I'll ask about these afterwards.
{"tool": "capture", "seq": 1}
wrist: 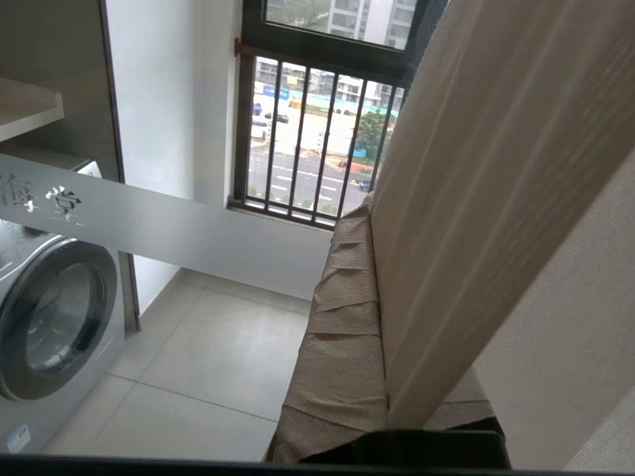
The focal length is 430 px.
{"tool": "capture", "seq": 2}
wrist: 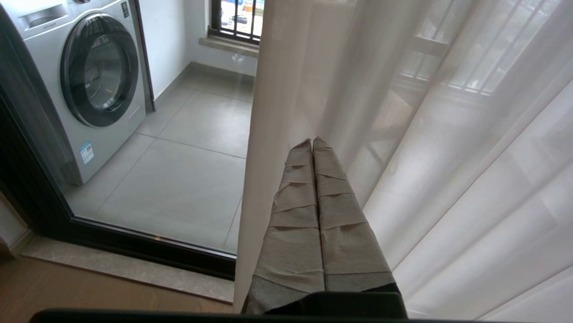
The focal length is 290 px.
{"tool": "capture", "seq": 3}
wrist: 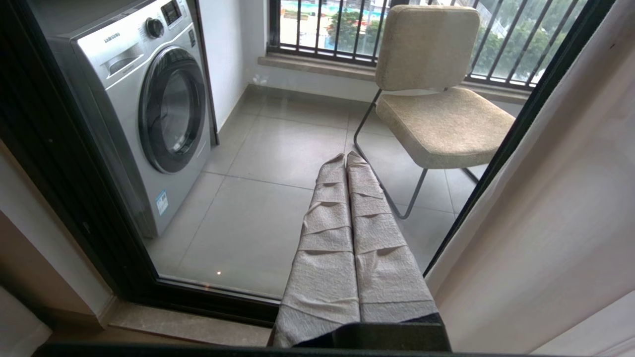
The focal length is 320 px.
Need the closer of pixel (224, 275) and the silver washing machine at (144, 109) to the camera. the silver washing machine at (144, 109)
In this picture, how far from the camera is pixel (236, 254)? 1.30 meters
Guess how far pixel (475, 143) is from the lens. 1.31 meters
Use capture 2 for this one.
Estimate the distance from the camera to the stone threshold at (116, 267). 1.08 meters
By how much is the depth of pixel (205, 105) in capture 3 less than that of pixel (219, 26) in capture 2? 0.61 meters
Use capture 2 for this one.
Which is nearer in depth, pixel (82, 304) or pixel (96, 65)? pixel (82, 304)
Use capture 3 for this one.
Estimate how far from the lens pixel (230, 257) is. 1.29 meters
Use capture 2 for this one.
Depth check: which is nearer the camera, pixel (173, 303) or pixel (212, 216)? pixel (173, 303)
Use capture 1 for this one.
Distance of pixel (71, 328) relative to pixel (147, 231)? 1.15 meters
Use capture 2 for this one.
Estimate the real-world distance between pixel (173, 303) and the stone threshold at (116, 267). 0.27 meters
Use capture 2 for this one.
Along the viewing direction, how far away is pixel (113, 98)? 1.31 meters
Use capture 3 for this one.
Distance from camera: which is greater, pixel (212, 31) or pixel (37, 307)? pixel (212, 31)
